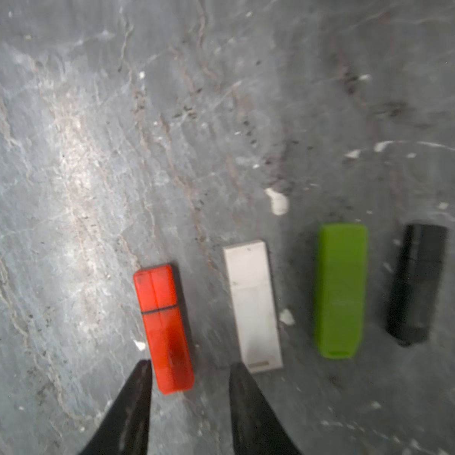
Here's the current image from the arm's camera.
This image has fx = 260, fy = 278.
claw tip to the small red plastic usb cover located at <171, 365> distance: 0.024 metres
